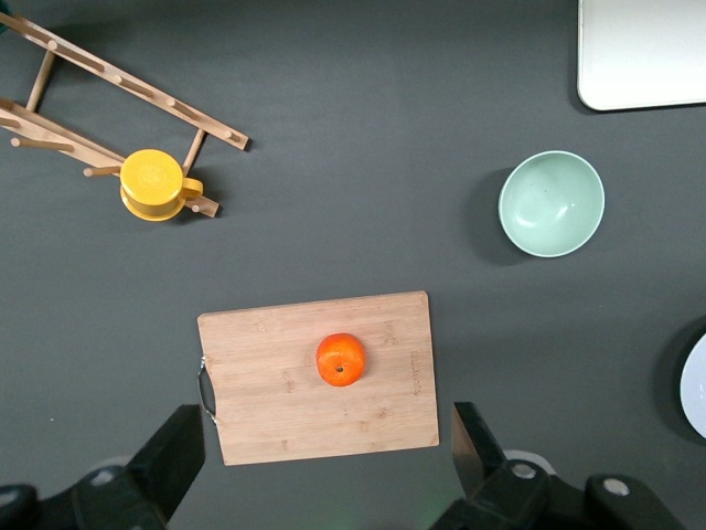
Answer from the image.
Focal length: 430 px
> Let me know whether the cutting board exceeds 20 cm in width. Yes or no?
yes
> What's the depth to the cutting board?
about 64.0 cm
